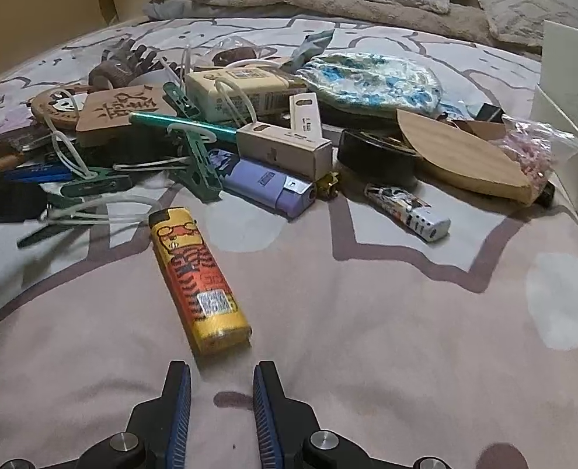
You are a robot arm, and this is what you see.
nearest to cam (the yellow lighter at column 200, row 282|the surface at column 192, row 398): The surface at column 192, row 398.
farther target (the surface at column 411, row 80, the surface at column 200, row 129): The surface at column 411, row 80.
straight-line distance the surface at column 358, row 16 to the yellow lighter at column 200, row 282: 85.4 centimeters.
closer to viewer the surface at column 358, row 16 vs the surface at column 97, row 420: The surface at column 97, row 420.
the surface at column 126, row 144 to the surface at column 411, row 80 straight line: 20.8 centimeters.
